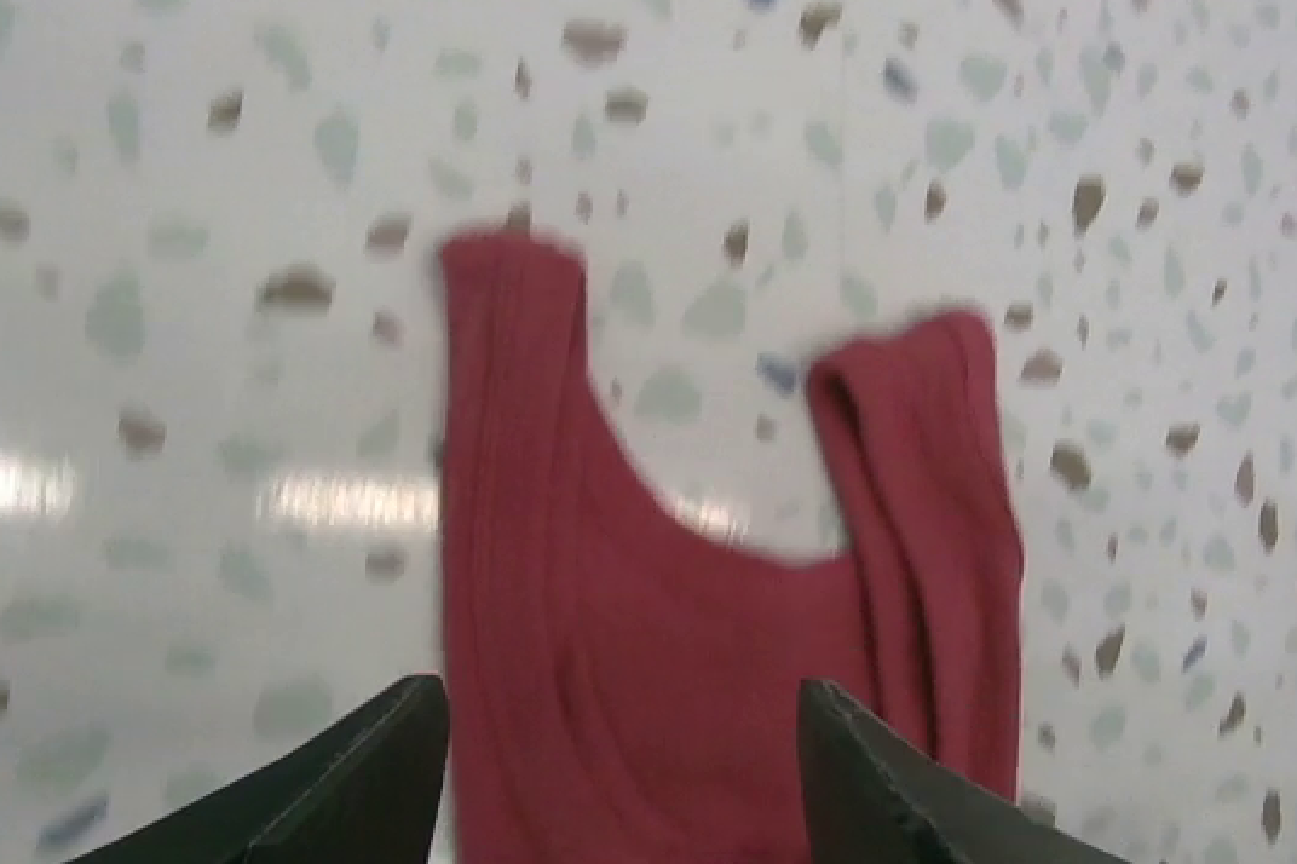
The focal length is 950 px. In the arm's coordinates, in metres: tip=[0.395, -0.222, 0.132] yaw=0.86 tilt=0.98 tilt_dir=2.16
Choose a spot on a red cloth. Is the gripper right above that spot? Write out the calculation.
Red cloth: at (632, 654)
Spot straight below the gripper: (478, 666)
Offset right in the image: about 0.045 m
Offset up in the image: about 0.003 m
Image right, in the arm's axes = (cos(yaw), sin(yaw)) = (cos(0.86), sin(0.86)) = (0.652, 0.758)
Image up, in the arm's axes = (-sin(yaw), cos(yaw)) = (-0.758, 0.652)
Move = offset right * image right + offset up * image up = 0.045 * (0.652, 0.758) + 0.003 * (-0.758, 0.652) = (0.027, 0.036) m
Target = tip + move = (0.395, -0.222) + (0.027, 0.036) = (0.422, -0.186) m
Length of the move = sqrt(0.027^2 + 0.036^2) = 0.045 m
Lined up (within 0.02 m)? 0.045 >= 0.02, so no
